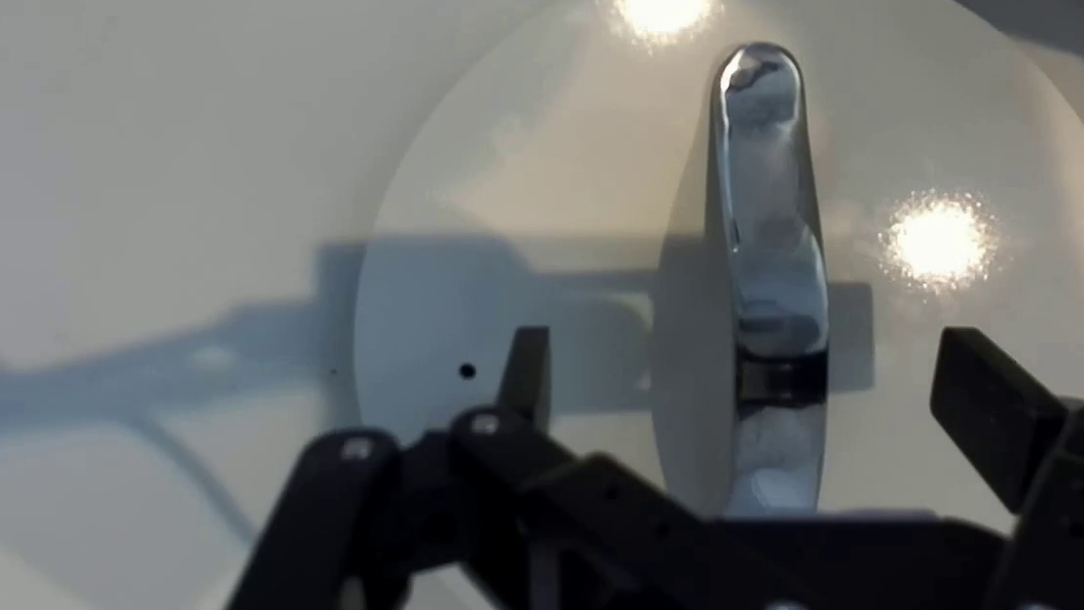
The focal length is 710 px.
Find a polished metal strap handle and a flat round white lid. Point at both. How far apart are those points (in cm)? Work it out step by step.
Polished metal strap handle: at (772, 215), depth ≈ 16.7 cm
Flat round white lid: at (601, 184), depth ≈ 18.2 cm
Offset across the image ≈ 4.1 cm
Depth offset = 18.2 - 16.7 = 1.5 cm
Straight-line distance = sqrt(offset across the image^2 + depth offset^2) = sqrt(4.1^2 + 1.5^2) = 4.4 cm
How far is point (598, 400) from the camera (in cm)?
19.4
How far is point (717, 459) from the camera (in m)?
0.197
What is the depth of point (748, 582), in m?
0.074
